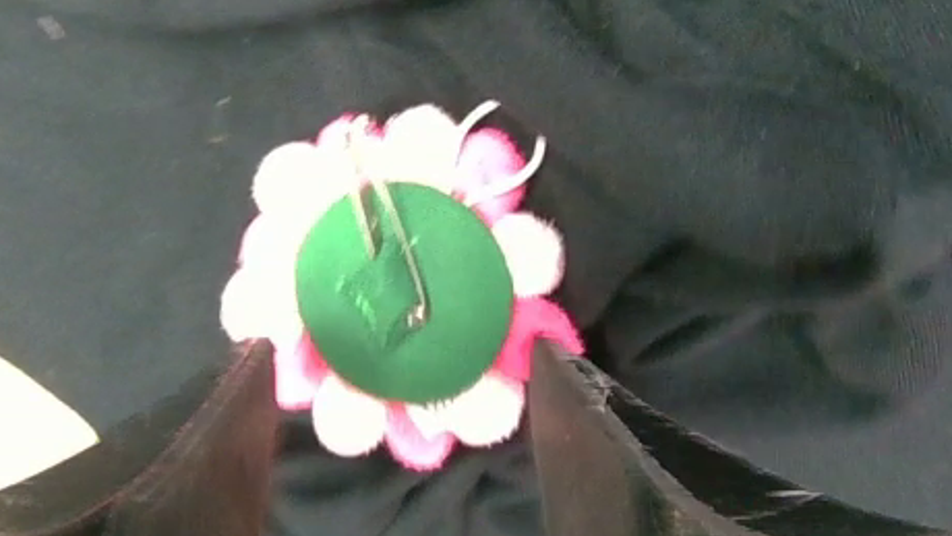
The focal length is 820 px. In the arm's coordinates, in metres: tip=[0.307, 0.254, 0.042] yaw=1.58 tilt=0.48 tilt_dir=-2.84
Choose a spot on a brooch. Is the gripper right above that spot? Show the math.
Brooch: pixel (394, 290)
Going straight down, the gripper lands at: (403, 352)
Error right in the image: about -0.003 m
Error up in the image: about 0.011 m
Image right, in the arm's axes = (cos(yaw), sin(yaw)) = (cos(1.58), sin(1.58)) = (-0.009, 1.000)
Image up, in the arm's axes = (-sin(yaw), cos(yaw)) = (-1.000, -0.009)
Move = error right * image right + error up * image up = -0.003 * (-0.009, 1.000) + 0.011 * (-1.000, -0.009) = (-0.011, -0.003) m
New position = tip + move = (0.307, 0.254) + (-0.011, -0.003) = (0.296, 0.251) m
Distance to move = sqrt((-0.011)^2 + (-0.003)^2) = 0.011 m
Lined up (within 0.02 m)? 0.011 < 0.02, so yes
